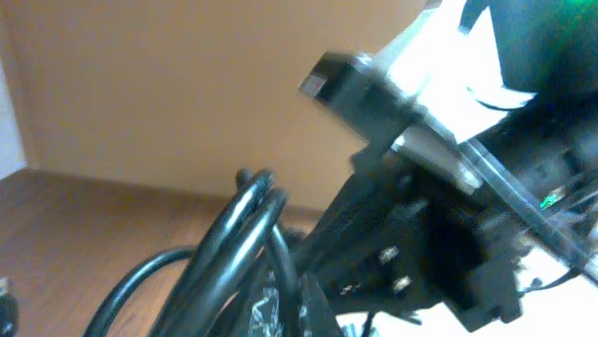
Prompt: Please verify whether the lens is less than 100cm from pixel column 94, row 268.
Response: yes

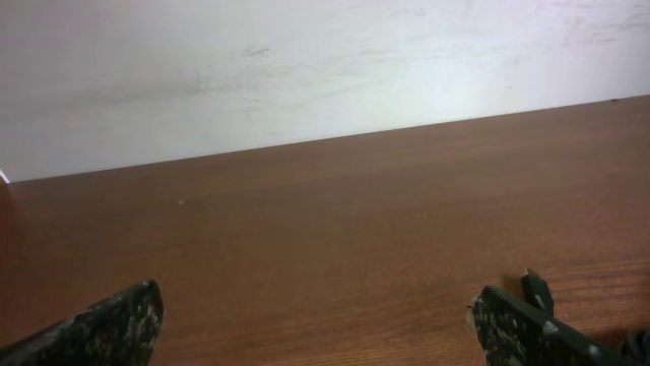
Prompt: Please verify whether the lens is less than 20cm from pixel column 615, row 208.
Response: no

